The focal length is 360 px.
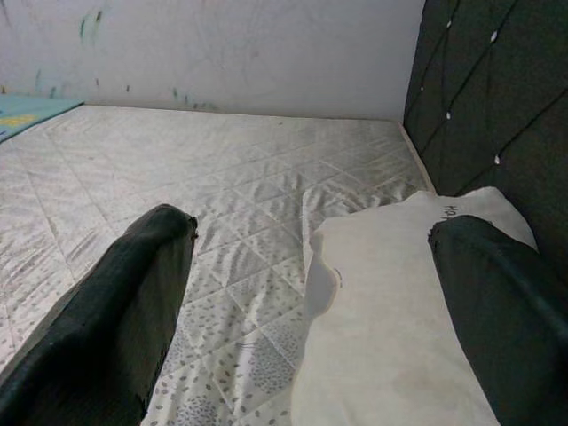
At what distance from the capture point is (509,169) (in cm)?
56.5

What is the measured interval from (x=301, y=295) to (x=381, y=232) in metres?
0.181

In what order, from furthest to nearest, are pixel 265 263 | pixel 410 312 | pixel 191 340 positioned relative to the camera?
pixel 265 263
pixel 191 340
pixel 410 312

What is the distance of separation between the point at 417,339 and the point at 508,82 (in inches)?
18.57

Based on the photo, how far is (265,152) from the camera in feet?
3.423

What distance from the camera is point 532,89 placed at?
1.712 ft

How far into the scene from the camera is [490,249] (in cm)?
7.8

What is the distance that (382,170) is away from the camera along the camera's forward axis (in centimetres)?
95.2

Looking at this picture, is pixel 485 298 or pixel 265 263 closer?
pixel 485 298

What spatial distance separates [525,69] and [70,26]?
54.93 inches

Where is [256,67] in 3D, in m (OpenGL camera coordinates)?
(-0.103, 0.491, -1.252)

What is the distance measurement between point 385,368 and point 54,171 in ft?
3.109

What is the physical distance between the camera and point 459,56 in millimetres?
776

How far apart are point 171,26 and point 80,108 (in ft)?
1.518

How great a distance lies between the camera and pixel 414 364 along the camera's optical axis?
0.317m

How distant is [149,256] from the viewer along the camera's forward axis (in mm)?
71

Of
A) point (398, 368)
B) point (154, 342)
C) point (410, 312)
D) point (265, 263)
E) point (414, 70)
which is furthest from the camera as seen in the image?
point (414, 70)

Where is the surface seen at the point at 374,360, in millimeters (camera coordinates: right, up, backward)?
(82, -141, -335)

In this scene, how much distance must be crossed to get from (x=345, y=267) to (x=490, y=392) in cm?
38.6

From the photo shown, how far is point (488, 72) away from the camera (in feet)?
2.125

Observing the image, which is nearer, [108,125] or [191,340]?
[191,340]

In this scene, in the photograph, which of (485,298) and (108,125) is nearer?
(485,298)

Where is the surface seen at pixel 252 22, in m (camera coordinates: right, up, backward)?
(-0.109, 0.609, -1.182)
